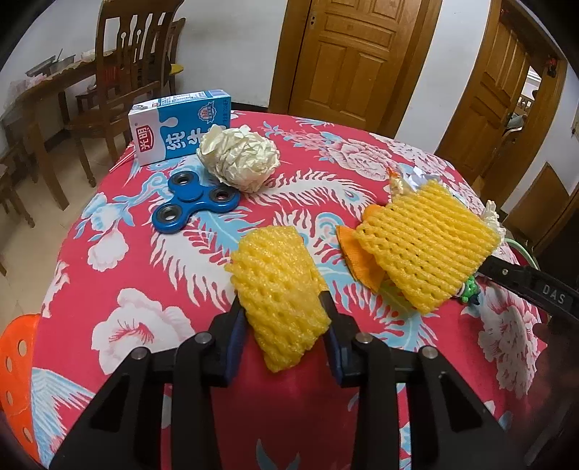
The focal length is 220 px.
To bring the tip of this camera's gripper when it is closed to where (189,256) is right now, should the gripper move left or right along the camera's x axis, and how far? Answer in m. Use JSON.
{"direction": "left", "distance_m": 0.065}

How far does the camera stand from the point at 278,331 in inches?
3.09

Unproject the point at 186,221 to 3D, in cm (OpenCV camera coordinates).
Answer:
(-7.6, -1.3, 15.6)

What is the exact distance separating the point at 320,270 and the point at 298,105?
6.355 ft

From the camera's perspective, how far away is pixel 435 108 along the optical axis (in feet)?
3.648

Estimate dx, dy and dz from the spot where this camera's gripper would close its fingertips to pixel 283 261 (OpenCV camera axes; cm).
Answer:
(-0.1, -2.5, -4.0)

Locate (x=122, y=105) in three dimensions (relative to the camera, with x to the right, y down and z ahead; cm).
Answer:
(-68.2, -55.6, 60.4)

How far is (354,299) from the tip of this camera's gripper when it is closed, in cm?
4.6

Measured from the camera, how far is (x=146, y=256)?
5.24 inches

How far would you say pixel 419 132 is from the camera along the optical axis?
51.28 inches

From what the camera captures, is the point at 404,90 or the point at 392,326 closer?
the point at 392,326

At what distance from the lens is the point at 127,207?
0.515 ft

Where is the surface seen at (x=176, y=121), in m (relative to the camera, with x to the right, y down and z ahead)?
(-0.110, -0.118, 0.181)

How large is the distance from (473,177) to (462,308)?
97.89 inches

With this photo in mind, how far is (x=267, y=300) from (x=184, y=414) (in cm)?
5.2

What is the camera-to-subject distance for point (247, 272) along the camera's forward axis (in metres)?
0.090

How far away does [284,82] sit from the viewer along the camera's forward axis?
143.1 centimetres

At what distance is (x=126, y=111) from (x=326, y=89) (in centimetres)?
149.0

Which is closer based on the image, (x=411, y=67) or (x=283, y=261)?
(x=283, y=261)

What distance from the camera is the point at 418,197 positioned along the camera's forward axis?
0.464 feet

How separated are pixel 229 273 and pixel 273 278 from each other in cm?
6.2

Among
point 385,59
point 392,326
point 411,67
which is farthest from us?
point 385,59

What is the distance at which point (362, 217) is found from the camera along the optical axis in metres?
0.189

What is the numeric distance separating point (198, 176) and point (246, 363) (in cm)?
16.8

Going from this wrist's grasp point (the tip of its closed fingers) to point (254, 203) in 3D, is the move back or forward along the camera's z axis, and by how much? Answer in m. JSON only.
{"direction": "forward", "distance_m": 0.051}

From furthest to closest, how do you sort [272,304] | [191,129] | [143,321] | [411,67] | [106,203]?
[411,67], [191,129], [106,203], [143,321], [272,304]

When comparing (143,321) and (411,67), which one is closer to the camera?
(143,321)
